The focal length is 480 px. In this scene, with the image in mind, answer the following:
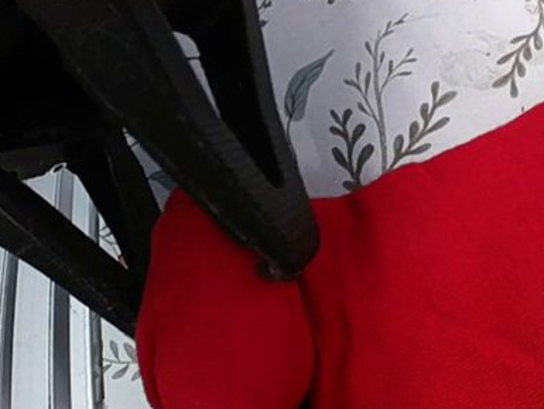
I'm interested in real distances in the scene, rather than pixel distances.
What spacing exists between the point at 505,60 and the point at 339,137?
5.3 cm

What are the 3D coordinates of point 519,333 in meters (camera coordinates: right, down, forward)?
(0.048, 0.025, 0.082)

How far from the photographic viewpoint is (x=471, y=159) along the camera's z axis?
4.26 inches

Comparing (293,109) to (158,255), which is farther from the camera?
(293,109)

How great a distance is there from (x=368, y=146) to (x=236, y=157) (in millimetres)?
57

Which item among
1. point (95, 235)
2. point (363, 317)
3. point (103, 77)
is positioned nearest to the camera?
point (103, 77)

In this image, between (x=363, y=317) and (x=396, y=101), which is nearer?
(x=363, y=317)

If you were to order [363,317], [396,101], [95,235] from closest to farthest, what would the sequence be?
[363,317] < [396,101] < [95,235]

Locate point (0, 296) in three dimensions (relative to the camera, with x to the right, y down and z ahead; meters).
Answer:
(-0.104, 0.037, 0.163)

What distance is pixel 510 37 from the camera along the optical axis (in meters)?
0.12

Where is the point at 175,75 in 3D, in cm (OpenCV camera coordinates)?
(-1.5, -2.0, 7.3)

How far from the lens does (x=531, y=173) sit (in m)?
0.10

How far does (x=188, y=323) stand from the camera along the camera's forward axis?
0.08 m

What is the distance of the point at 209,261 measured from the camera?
0.09 m

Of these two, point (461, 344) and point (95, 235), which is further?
point (95, 235)

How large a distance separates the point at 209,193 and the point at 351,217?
4.7 centimetres

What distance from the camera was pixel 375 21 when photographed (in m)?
0.15

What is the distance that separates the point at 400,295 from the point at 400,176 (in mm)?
31

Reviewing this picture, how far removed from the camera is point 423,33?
138 mm

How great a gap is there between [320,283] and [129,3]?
0.233 ft

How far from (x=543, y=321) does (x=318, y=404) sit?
47 mm

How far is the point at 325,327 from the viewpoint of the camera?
0.330 feet

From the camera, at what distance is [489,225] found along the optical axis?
97mm
